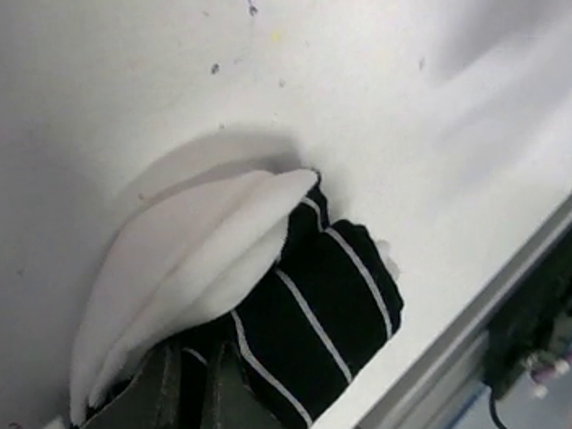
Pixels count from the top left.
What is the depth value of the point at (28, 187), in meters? 0.112 m
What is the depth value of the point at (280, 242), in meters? 0.147 m
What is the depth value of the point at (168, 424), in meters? 0.089 m
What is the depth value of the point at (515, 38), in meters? 0.236 m
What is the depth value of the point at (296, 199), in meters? 0.148 m
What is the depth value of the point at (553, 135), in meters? 0.301 m
